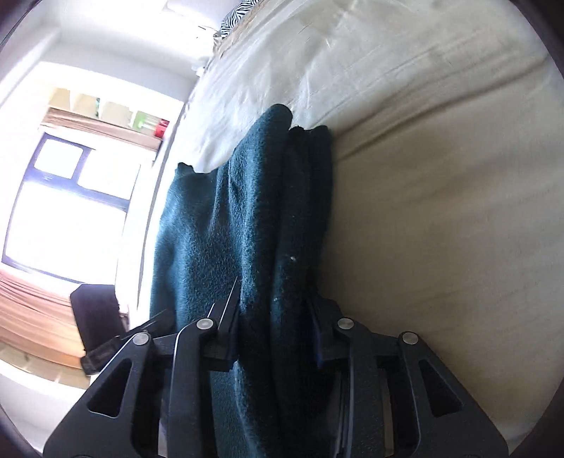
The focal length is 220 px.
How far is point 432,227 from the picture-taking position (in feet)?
0.316

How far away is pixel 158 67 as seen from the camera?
1709 mm

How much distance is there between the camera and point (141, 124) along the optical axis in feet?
7.055

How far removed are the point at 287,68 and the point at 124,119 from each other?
2916 millimetres

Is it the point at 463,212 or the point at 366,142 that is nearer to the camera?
the point at 463,212

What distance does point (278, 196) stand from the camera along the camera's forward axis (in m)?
0.124

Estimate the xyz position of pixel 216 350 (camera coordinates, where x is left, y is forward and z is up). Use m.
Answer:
(0.024, 0.073, -0.047)

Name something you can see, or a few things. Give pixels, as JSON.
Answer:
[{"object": "bright window", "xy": [71, 197]}]

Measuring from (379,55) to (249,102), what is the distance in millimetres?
223

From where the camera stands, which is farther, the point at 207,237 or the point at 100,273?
the point at 100,273

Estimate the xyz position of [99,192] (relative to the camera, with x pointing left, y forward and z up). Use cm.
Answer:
(226.9, 203.6, 46.5)

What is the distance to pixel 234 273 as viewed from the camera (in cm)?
14.5

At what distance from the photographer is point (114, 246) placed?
2118 mm

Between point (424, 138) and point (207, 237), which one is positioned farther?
point (207, 237)

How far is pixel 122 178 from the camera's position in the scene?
2.255 metres

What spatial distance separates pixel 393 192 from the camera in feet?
0.388

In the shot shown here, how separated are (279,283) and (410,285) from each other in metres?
0.071

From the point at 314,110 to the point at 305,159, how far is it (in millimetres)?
82
